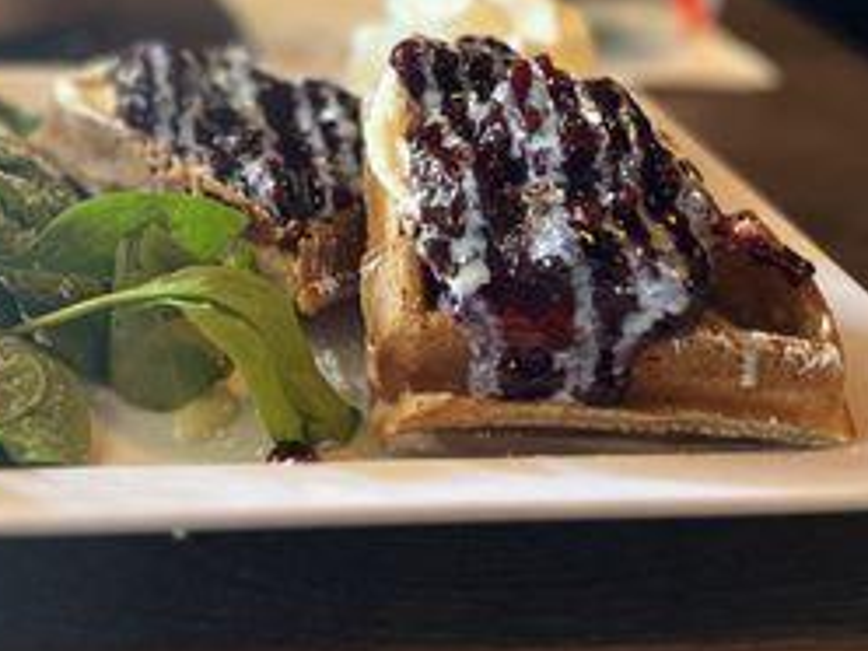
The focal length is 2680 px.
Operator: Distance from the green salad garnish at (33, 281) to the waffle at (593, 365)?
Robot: Roughly 4.4 inches.
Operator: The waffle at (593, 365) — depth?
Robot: Roughly 19.7 inches.
